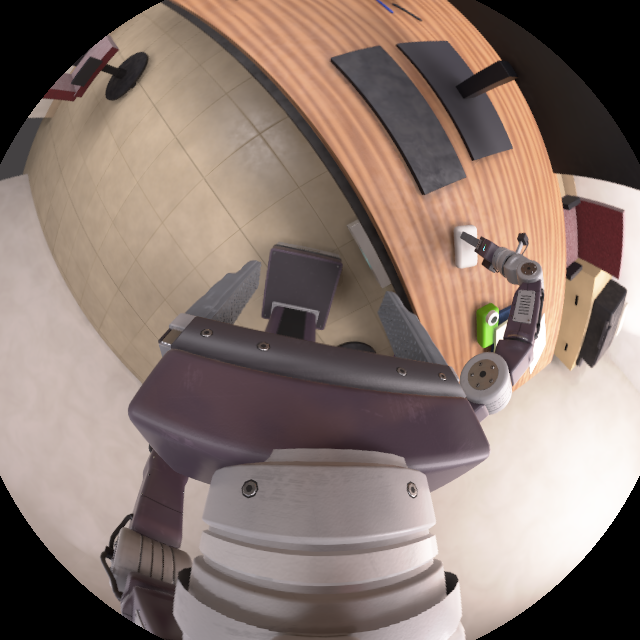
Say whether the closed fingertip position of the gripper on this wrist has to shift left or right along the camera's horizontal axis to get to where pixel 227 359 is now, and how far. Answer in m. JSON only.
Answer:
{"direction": "left", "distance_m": 0.030}

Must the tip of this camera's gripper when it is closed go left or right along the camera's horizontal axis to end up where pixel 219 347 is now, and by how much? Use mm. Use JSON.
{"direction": "left", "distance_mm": 34}

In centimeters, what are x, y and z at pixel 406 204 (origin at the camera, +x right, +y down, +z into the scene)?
(24.3, -32.4, 50.8)

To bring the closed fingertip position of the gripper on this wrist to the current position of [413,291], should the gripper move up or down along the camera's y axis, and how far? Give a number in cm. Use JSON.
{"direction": "up", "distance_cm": 6.4}

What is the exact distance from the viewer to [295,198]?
3.706ft

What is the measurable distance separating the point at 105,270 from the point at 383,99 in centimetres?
239.5

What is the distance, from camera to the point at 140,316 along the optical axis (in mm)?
1518

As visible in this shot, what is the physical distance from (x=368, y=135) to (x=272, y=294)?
0.935 meters

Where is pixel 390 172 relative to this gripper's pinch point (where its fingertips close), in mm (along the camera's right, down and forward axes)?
(189, -372, 280)

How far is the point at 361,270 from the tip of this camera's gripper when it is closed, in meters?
1.245

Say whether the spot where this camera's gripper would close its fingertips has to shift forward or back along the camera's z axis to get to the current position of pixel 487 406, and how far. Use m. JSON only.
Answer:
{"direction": "forward", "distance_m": 0.064}

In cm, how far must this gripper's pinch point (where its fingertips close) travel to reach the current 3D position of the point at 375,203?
46.2

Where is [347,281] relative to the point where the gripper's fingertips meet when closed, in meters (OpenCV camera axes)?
(0.181, -0.228, 1.218)

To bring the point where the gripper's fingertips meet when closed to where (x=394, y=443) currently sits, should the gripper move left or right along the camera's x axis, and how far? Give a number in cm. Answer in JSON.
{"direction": "right", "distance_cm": 1.7}

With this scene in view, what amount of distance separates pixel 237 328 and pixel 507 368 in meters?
0.362

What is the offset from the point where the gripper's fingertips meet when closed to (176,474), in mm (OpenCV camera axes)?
(-221, 263, 30)

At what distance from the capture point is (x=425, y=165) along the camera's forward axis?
0.427 m

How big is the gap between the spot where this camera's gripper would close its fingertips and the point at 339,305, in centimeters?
131.6

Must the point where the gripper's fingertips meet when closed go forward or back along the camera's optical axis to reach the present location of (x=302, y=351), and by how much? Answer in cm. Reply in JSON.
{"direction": "back", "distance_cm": 11.2}

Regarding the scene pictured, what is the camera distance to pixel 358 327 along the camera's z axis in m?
1.582
